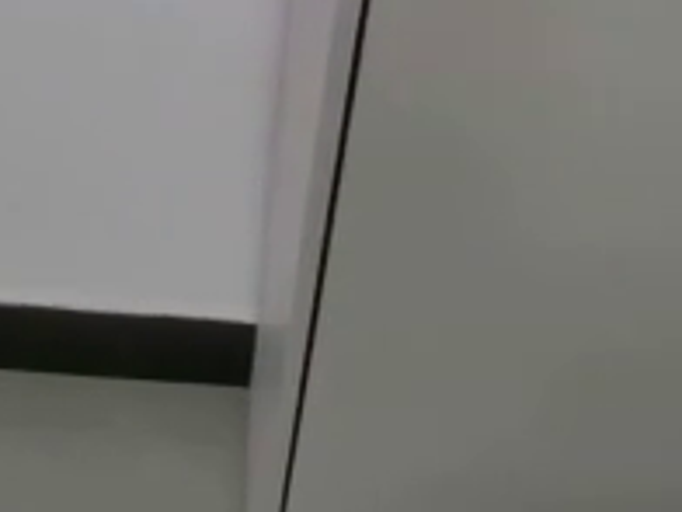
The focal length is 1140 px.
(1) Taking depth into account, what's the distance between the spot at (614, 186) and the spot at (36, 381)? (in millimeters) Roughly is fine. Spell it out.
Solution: five hundred twenty-one millimetres
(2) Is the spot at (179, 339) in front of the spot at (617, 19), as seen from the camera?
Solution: no
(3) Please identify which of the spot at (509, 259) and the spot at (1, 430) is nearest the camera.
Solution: the spot at (509, 259)
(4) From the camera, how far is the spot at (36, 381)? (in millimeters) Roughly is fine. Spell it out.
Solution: eight hundred twenty-three millimetres
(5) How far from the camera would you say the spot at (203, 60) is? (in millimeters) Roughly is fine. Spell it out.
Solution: six hundred eighty millimetres
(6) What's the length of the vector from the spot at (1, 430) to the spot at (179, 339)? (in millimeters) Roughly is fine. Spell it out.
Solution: one hundred thirty-nine millimetres
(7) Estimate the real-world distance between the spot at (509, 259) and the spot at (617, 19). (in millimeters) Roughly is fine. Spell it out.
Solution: one hundred twelve millimetres
